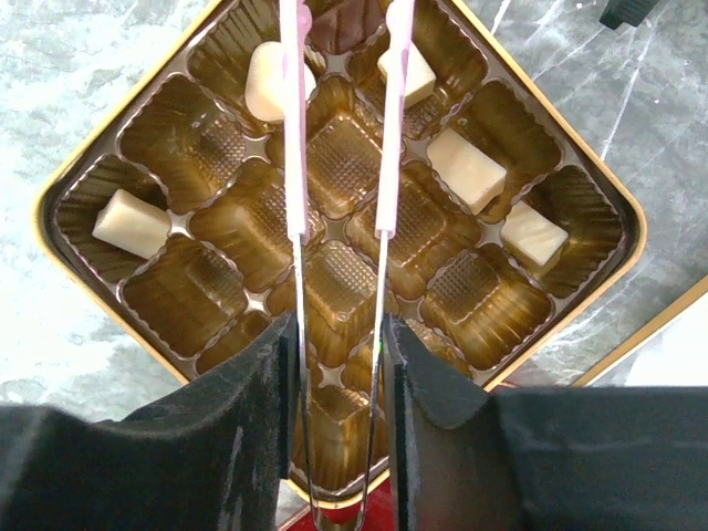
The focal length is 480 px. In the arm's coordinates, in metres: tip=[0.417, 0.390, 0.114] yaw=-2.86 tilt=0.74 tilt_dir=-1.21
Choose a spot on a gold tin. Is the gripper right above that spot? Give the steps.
Gold tin: at (181, 148)
Spot straight below the gripper: (361, 278)
Error right in the image ≈ -0.082 m
Error up in the image ≈ 0.060 m
Image right, in the arm's axes = (cos(yaw), sin(yaw)) = (cos(-2.86), sin(-2.86)) = (-0.961, -0.278)
Image up, in the arm's axes = (-sin(yaw), cos(yaw)) = (0.278, -0.961)
Move = error right × image right + error up × image up = -0.082 × (-0.961, -0.278) + 0.060 × (0.278, -0.961) = (0.095, -0.035) m
Target = tip + move = (0.417, 0.390) + (0.095, -0.035) = (0.512, 0.355) m
Distance to move = √(0.095² + (-0.035)²) = 0.101 m
Lined up (within 0.02 m)? 0.101 ≥ 0.02, so no
